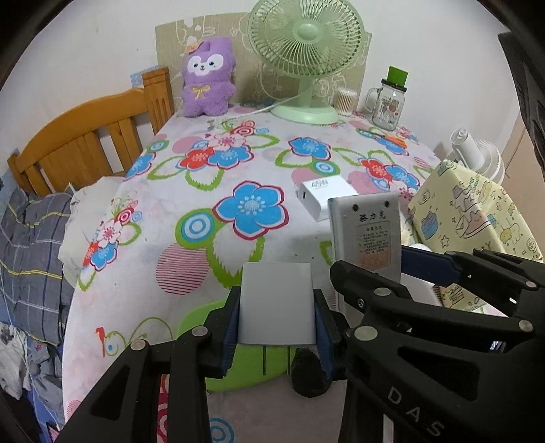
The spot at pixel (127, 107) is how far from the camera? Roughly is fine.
Approx. 401 millimeters.
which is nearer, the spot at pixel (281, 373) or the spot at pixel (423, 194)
The spot at pixel (281, 373).
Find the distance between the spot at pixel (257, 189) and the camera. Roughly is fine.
Approx. 260 millimeters.
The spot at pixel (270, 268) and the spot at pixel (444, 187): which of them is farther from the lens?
The spot at pixel (444, 187).
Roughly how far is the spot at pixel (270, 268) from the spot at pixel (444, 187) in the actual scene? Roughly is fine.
Approx. 211 millimeters.
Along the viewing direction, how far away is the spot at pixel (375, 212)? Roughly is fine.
Approx. 112 millimeters.
